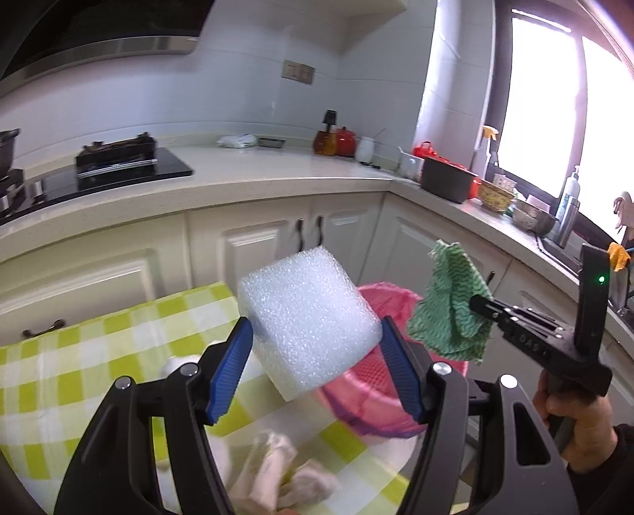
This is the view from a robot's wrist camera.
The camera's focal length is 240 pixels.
### How far off is the surface at (280, 397) from whoever took this picture? Measure in cm. Number only.
28.8

### Compute the depth of the surface at (456, 104) in camera coordinates. Measure in cm. Number only.
89.0

### Distance of the pink-lined bin located at (373, 376) relative to the surface at (151, 297)? Measure in cm. Number only.
45.6

### Measure the straight-line distance from the cloth located at (450, 313) to the white foam block located at (309, 321). Measure in cm. Number only.
19.7

### Depth of the cloth located at (450, 313) from the viewer? Measure in cm. Number only.
23.1

